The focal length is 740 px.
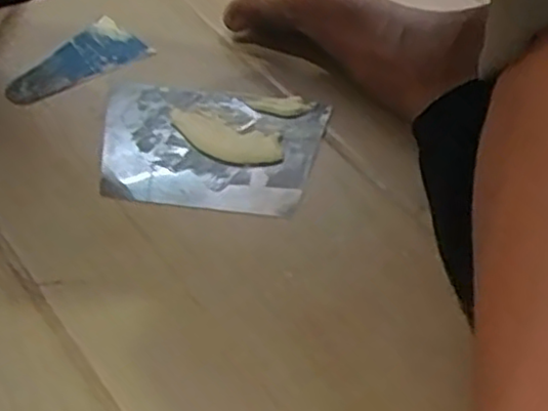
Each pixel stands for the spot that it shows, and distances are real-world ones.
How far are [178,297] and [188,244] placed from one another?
3.4 cm

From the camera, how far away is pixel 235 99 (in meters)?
0.477

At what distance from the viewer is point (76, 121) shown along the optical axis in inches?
17.95

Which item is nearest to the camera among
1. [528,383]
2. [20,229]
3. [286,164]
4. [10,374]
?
[528,383]

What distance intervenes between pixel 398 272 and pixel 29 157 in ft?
0.733

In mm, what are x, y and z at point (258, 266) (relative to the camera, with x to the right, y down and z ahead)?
(-8, 33, 399)

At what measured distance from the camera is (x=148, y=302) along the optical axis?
382 mm

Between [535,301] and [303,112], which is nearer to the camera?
[535,301]

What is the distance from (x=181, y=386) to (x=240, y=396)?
1.13 inches

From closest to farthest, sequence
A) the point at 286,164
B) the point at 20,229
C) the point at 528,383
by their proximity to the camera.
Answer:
the point at 528,383
the point at 20,229
the point at 286,164

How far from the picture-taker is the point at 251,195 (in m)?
0.431

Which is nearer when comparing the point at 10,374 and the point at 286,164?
the point at 10,374

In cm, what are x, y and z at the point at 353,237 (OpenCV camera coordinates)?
(4.6, 1.8, 42.0)

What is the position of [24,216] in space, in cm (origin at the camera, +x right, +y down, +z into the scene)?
(-13.8, 0.6, 40.8)

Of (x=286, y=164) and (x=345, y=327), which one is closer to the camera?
(x=345, y=327)

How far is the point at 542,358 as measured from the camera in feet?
0.685

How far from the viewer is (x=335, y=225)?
1.393ft

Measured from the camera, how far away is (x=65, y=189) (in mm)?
423

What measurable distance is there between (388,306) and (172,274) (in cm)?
11.7

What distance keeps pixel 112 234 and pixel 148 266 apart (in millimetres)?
29

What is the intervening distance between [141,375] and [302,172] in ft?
0.522

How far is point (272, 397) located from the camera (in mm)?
354

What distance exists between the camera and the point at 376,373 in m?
0.364
